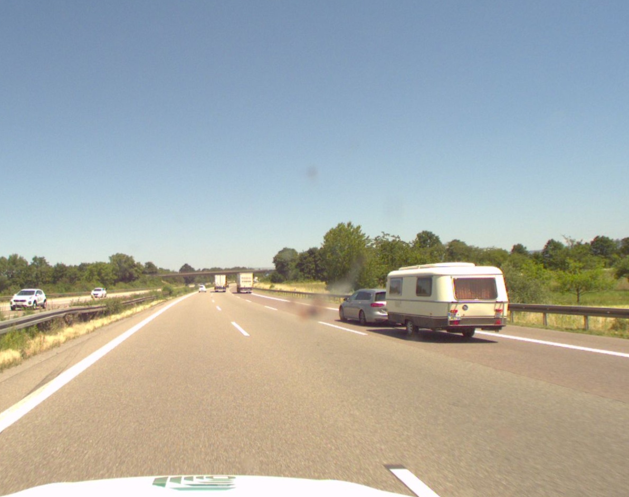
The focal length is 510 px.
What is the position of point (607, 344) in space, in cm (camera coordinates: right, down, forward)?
(711, 247, 1513)

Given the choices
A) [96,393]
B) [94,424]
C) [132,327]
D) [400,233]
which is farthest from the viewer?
[400,233]

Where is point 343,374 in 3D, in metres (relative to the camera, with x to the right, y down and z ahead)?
(0.41, 2.15, 9.07)

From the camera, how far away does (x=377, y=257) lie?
60.4m

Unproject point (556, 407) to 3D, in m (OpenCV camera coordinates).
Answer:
(2.84, 1.96, 7.13)

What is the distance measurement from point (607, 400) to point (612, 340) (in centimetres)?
946

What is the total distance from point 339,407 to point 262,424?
1.37m

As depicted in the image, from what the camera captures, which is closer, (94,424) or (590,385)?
(94,424)

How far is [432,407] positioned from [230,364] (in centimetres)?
436

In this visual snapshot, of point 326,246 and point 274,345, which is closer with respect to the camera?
point 274,345

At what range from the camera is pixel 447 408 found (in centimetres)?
684

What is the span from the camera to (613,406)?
24.4 feet

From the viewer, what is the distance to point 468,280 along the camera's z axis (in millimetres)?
13817

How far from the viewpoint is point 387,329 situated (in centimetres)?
1894

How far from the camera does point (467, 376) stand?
9312 millimetres

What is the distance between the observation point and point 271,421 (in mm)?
5703

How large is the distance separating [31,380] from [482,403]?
6701 mm

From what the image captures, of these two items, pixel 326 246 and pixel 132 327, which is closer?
pixel 132 327

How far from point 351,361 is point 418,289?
19.1 feet

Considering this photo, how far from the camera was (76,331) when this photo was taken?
50.8 feet

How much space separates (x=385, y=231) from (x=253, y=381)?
64464 mm

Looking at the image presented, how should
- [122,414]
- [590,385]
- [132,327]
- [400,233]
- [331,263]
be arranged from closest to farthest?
[122,414] < [590,385] < [132,327] < [331,263] < [400,233]

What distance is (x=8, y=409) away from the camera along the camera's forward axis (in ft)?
18.2
